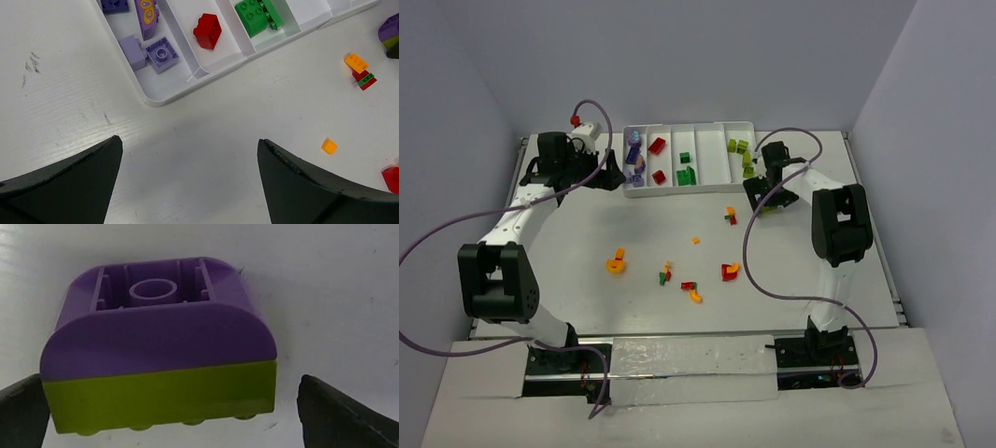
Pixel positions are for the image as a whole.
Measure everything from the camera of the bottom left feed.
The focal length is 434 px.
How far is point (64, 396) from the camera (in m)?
0.117
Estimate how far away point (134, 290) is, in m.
0.120
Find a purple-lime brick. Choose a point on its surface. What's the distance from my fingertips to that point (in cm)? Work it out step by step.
Where the fingertips would meet: at (172, 385), depth ~ 14.9 cm
Purple-lime brick: at (157, 357), depth ~ 11.3 cm
Ahead = object depth - fingertip depth = 11.3 - 14.9 = -3.6 cm
Right of the fingertips ~ -0.3 cm
Down from the fingertips ~ -1.2 cm
Total distance = sqrt(ahead**2 + right**2 + down**2) = sqrt((-3.6)**2 + (-0.3)**2 + (-1.2)**2) = 3.8 cm
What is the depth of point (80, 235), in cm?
12.8
